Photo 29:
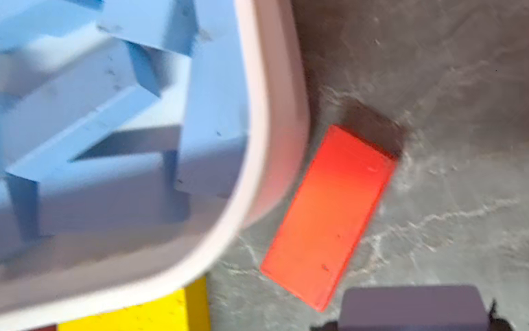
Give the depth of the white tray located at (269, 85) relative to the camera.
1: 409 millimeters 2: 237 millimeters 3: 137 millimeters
3: 137 millimeters
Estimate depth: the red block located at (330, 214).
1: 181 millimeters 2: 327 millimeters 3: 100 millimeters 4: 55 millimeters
1: 181 millimeters
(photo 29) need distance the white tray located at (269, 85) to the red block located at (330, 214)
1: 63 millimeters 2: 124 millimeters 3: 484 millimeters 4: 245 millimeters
1: 63 millimeters
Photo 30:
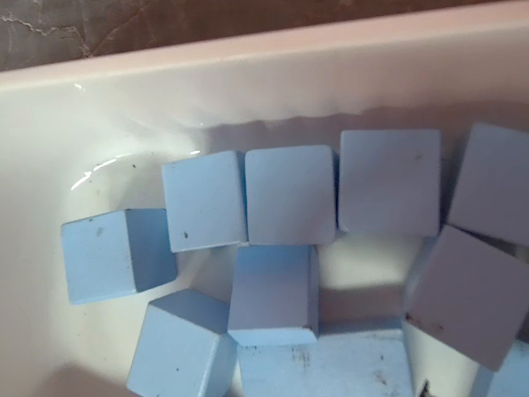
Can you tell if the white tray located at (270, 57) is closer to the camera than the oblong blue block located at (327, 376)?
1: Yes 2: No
1: Yes
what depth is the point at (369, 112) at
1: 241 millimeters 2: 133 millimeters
2: 133 millimeters
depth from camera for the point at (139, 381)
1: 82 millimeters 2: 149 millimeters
2: 149 millimeters
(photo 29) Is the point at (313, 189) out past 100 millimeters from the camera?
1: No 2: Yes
2: Yes
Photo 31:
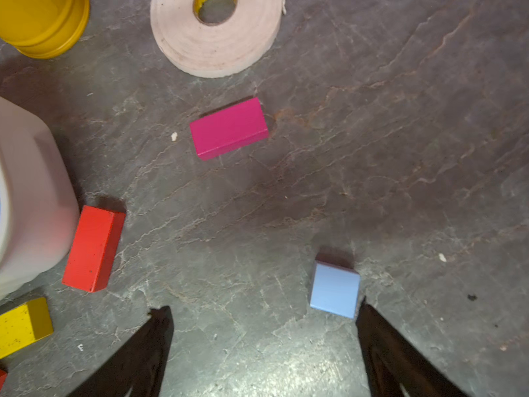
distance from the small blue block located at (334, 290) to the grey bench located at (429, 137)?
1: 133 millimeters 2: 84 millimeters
1: 133 millimeters
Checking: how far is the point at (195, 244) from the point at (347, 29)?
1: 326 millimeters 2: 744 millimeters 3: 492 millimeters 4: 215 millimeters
4: 215 millimeters
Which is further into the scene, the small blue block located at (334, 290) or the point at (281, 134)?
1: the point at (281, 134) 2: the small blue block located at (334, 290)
1: the point at (281, 134)
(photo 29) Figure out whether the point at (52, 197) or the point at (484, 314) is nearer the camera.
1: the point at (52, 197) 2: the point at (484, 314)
2: the point at (484, 314)
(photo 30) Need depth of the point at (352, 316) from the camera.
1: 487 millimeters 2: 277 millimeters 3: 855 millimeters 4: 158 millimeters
4: 158 millimeters
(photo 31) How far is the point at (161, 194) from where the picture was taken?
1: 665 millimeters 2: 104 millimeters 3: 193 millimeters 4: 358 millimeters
3: 193 millimeters
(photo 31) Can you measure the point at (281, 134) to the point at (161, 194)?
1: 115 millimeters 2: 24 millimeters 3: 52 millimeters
1: 115 millimeters
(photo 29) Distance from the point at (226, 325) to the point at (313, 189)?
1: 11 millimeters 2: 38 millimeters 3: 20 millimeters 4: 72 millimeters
4: 72 millimeters
